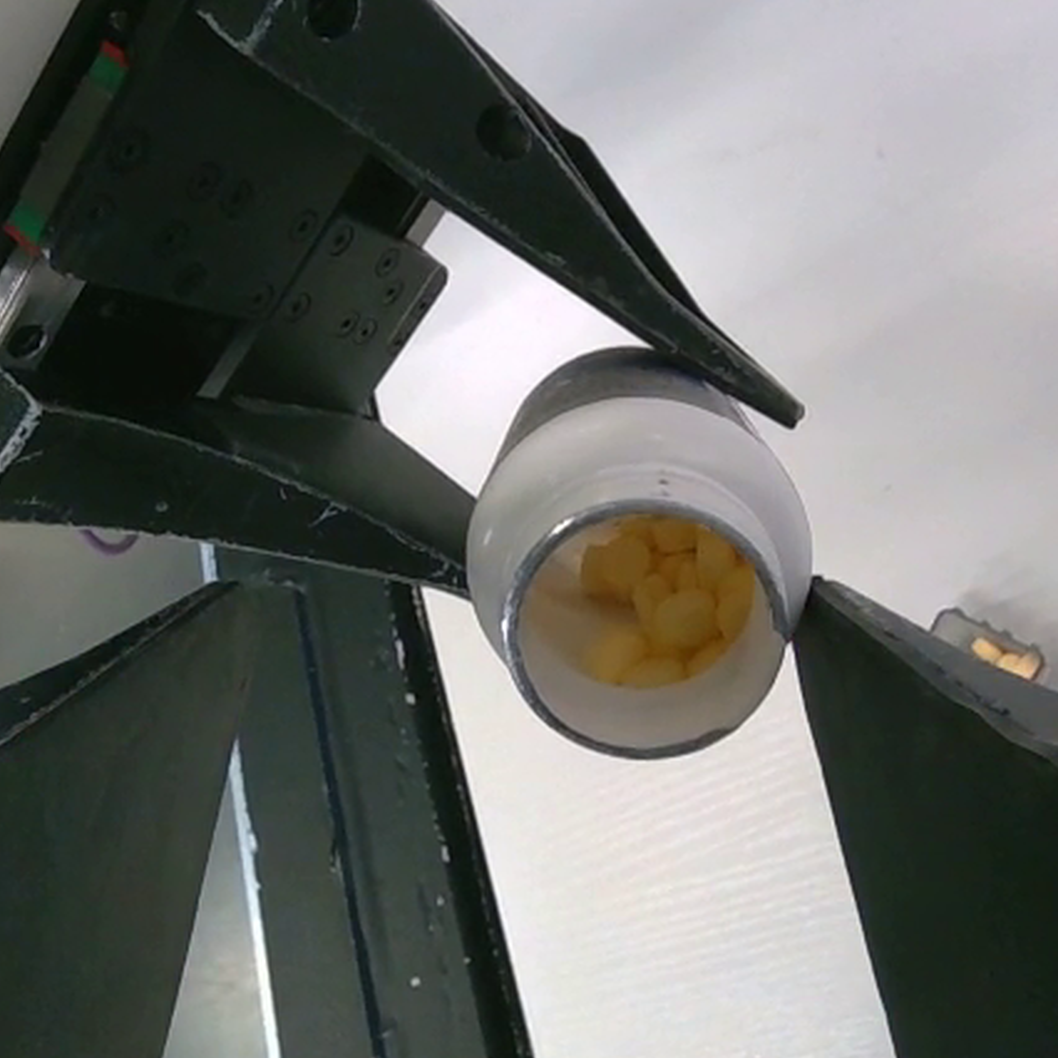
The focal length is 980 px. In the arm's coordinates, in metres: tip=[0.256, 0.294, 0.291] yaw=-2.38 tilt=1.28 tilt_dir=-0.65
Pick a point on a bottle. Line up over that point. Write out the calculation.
Bottle: at (634, 470)
Going straight down, the gripper lands at: (877, 746)
Gap right in the picture ≈ 0.027 m (measured parallel to the ground, though from here the point appears left of the landing spot)
Gap up in the picture ≈ 0.011 m
Picture right, in the arm's axes = (cos(yaw), sin(yaw)) = (cos(-2.38), sin(-2.38)) = (-0.724, -0.690)
Picture up, in the arm's axes = (-sin(yaw), cos(yaw)) = (0.690, -0.724)
Move = gap right × picture right + gap up × picture up = 0.027 × (-0.724, -0.690) + 0.011 × (0.690, -0.724) = (-0.012, -0.027) m
Target = tip + move = (0.256, 0.294) + (-0.012, -0.027) = (0.244, 0.267) m
Length of the move = √((-0.012)² + (-0.027)²) = 0.030 m
Lined up before the move (within 0.02 m)? 0.030 ≥ 0.02, so no
